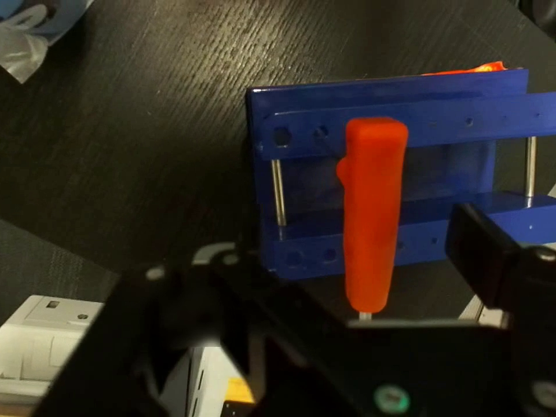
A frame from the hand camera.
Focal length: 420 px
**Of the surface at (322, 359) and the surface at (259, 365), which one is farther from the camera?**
the surface at (259, 365)

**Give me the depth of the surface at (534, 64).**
0.34 m

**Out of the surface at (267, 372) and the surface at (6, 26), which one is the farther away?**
the surface at (6, 26)

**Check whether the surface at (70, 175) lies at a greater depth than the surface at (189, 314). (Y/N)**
Y

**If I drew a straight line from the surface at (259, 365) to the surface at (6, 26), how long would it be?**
0.21 m

